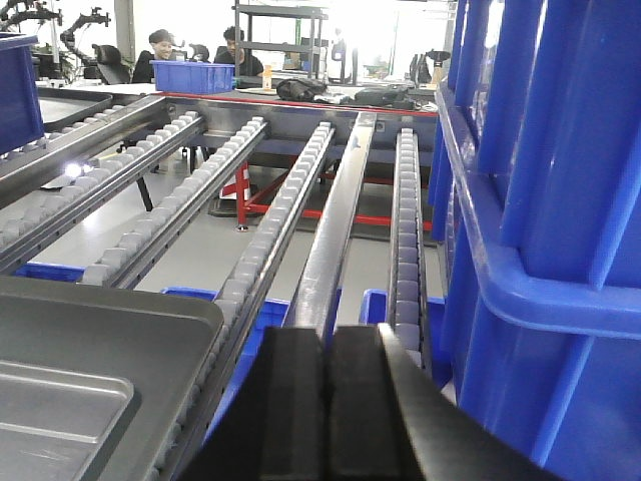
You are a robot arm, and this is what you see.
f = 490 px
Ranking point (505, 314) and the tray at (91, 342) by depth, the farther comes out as the tray at (91, 342).
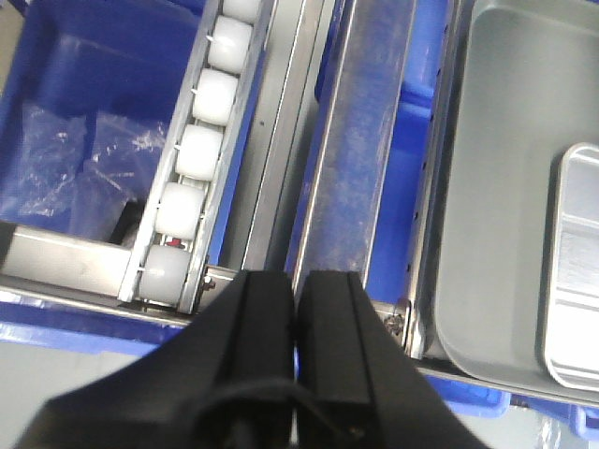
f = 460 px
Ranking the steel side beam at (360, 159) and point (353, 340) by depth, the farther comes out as the steel side beam at (360, 159).
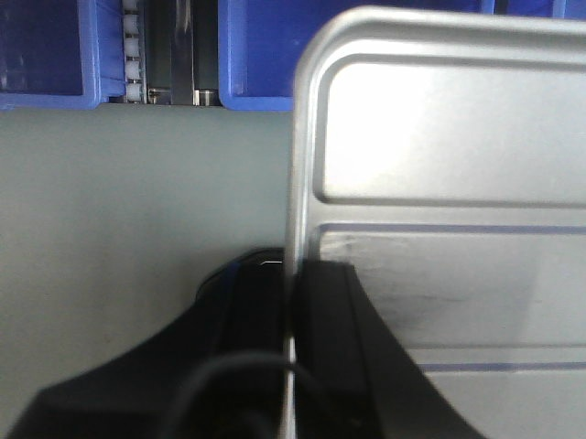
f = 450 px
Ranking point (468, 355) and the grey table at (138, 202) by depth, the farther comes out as the grey table at (138, 202).
